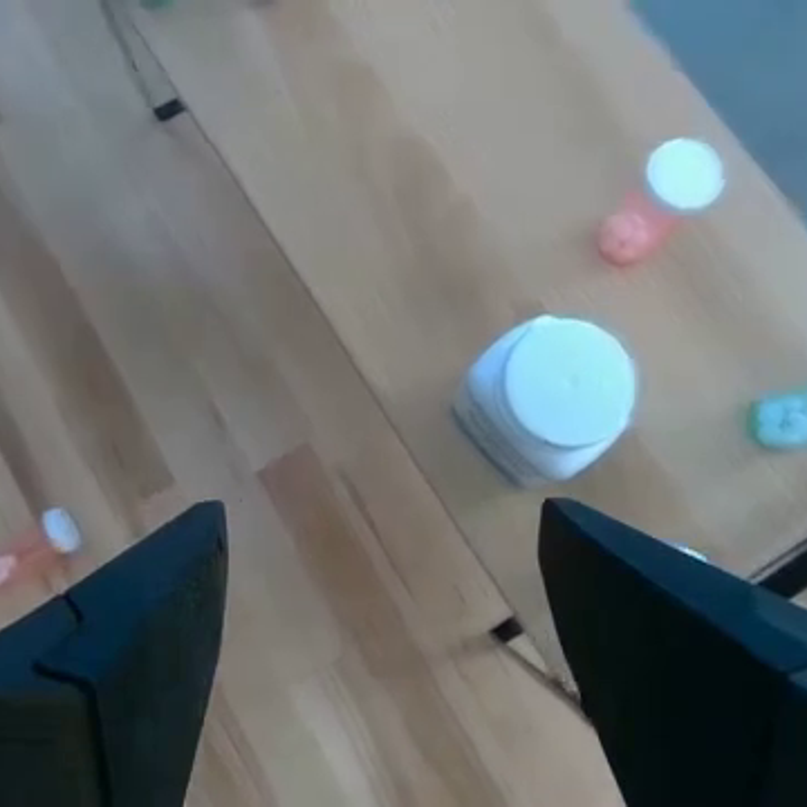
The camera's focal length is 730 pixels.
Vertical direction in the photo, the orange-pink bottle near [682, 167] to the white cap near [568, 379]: down.
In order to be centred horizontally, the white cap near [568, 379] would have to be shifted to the left.
